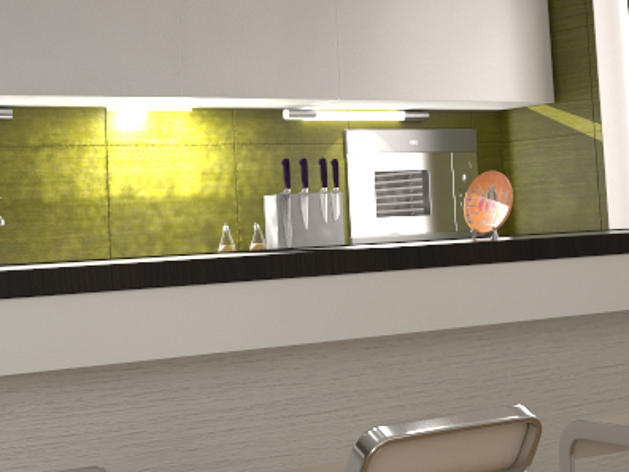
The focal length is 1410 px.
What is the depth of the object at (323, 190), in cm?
514.5
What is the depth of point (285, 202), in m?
5.04
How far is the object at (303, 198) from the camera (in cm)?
509.5
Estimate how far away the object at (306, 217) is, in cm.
513.3
